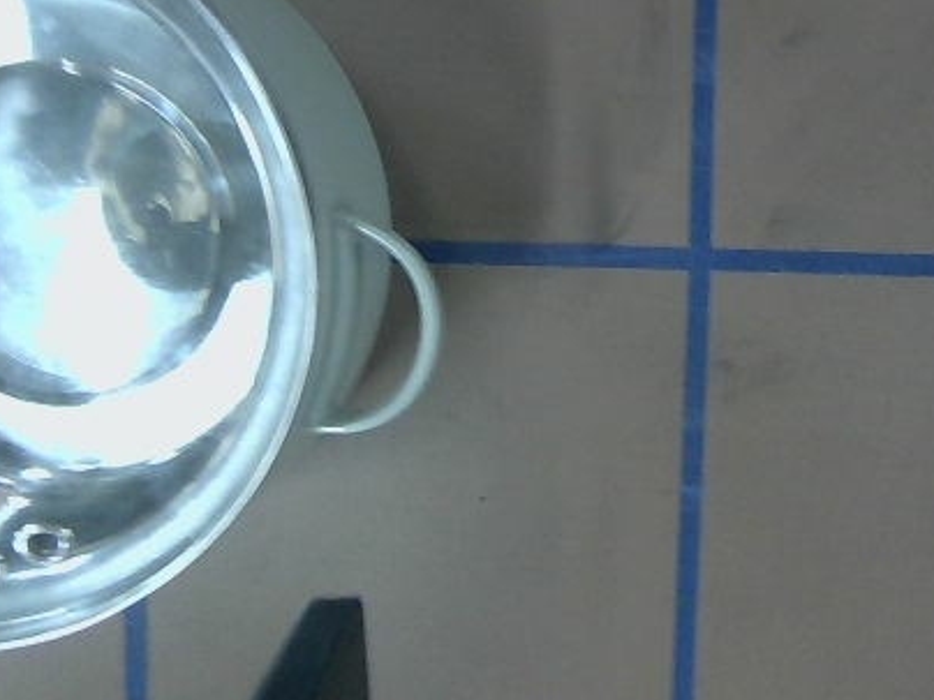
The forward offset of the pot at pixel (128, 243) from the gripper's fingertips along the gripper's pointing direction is 23.7 centimetres.
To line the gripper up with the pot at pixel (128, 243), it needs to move 18.8 centimetres left.
